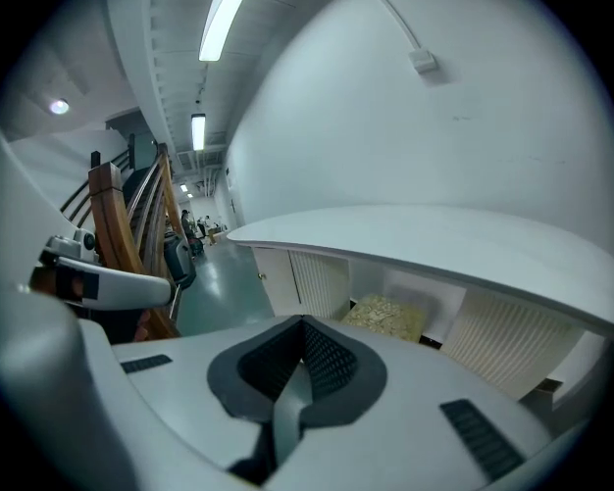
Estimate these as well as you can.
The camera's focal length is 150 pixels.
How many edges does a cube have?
12 edges
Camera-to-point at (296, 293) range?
19.8 in
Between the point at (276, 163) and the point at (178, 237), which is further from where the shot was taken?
The point at (178, 237)
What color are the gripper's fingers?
The gripper's fingers are black or dark grey.
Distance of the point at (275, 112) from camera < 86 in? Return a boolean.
True
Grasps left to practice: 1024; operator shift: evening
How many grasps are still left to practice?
There are 1024 grasps left to practice.
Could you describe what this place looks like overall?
This is a wide-angle view of an indoor space with white walls, a shiny greenish floor and long ceiling lights. A white counter with a curved edge and ribbed supports stands along the wall on the right, and a wooden railing is on the left. Pale machine parts and dark gripper fingers fill the foreground.
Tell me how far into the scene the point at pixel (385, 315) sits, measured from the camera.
16.8 in
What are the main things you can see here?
White counter, patterned boxy object, wooden railing, ceiling lights, gripper fingers
